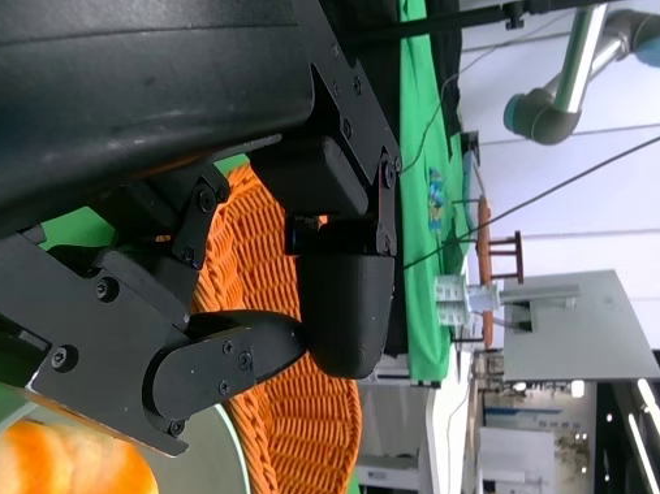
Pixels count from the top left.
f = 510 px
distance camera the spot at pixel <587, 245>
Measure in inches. About 79.3 inches.
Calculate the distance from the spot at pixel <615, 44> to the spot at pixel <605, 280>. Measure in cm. About 68.2 centimeters.
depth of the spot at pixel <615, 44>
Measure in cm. About 145.1 centimeters.
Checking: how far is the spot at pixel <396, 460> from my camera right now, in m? About 1.279 meters.
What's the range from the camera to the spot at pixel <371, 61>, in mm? About 817 millimeters.
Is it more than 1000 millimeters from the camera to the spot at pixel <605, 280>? Yes.
